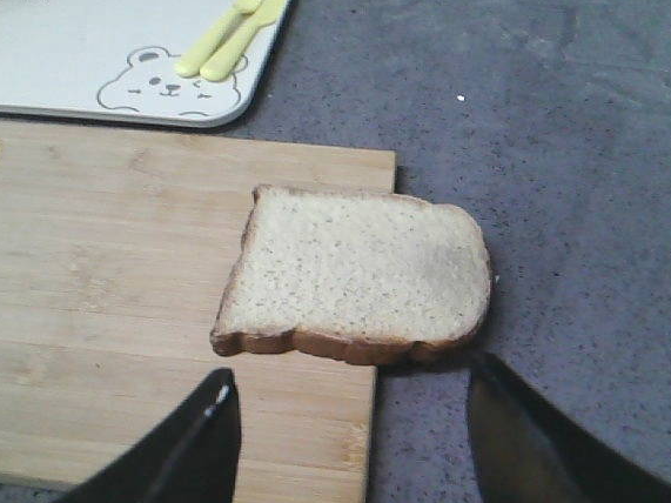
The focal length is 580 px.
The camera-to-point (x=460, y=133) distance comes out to 17 inches.
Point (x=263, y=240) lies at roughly 13 inches from the camera.
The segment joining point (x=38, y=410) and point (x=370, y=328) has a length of 6 inches.
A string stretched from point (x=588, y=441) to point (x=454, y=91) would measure 17 inches.
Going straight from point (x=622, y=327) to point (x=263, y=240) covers 8 inches.
